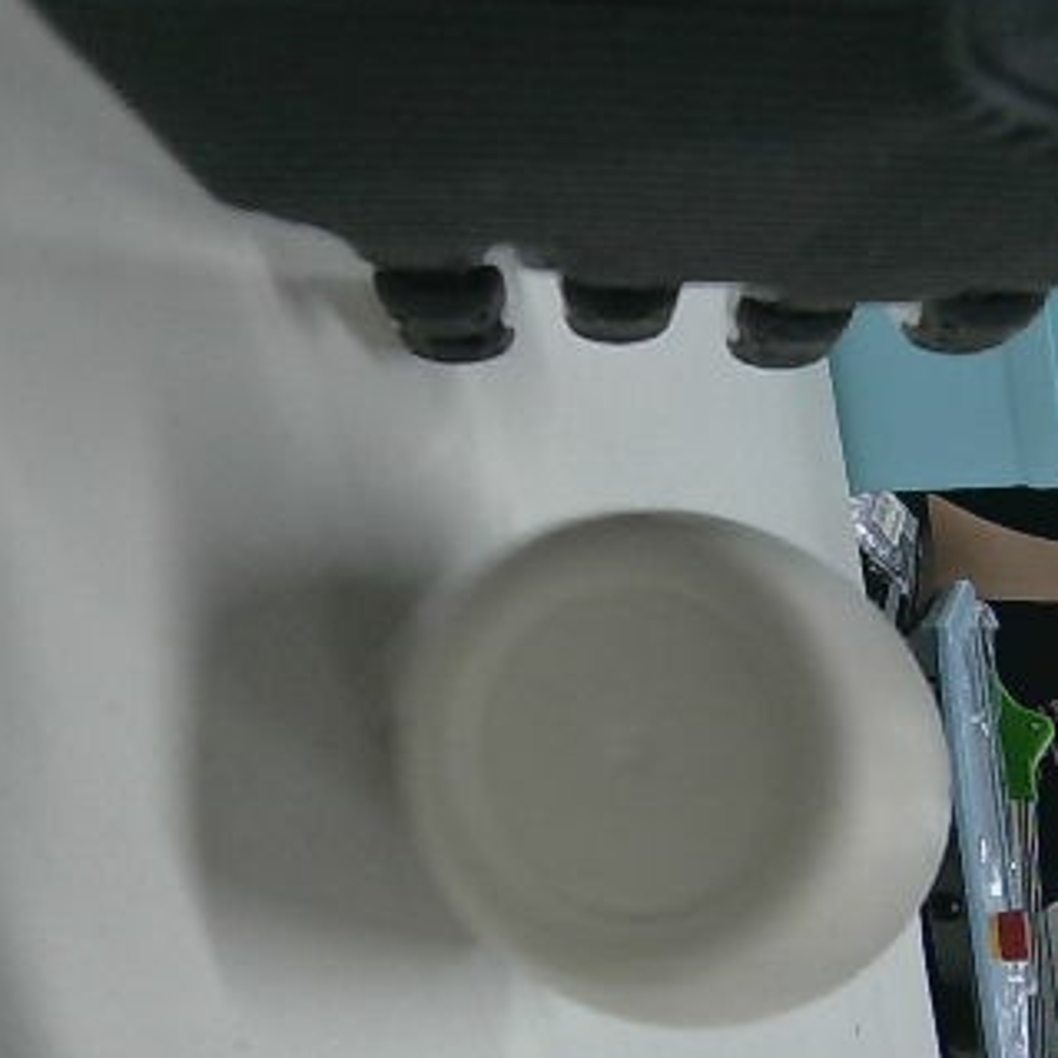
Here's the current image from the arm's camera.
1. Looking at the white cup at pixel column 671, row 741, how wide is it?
7.5 centimeters.
